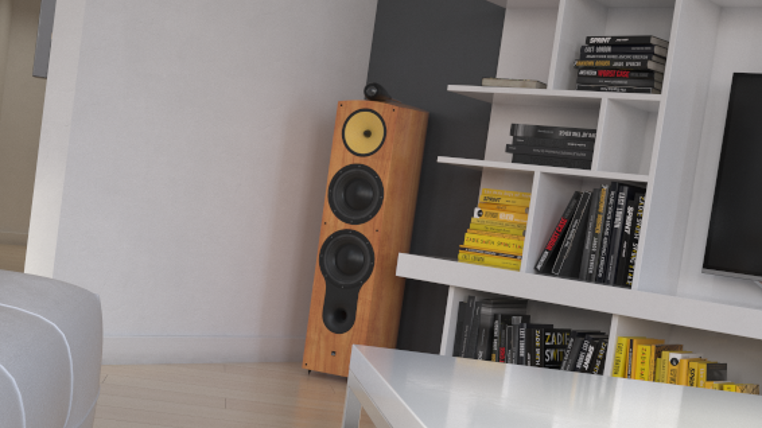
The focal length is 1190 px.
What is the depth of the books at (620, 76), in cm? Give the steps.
Edges: (577, 73), (663, 77)
Real size ≈ 28.2 cm
Apparent size = √((663 − 577)² + (77 − 73)²) = 86 px
Distance from the camera = focal length × real size ÷ apparent size = 1190 × 28.2 ÷ 86 = 390.2 cm
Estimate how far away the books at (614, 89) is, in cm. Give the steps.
Edges: (577, 86), (661, 90)
Real size ≈ 27.5 cm
Apparent size = √((661 − 577)² + (90 − 86)²) = 84 px
Distance from the camera = focal length × real size ÷ apparent size = 1190 × 27.5 ÷ 84 = 389.6 cm
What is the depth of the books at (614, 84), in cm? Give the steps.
Edges: (576, 83), (660, 87)
Real size ≈ 27.4 cm
Apparent size = √((660 − 576)² + (87 − 83)²) = 84 px
Distance from the camera = focal length × real size ÷ apparent size = 1190 × 27.4 ÷ 84 = 388.2 cm
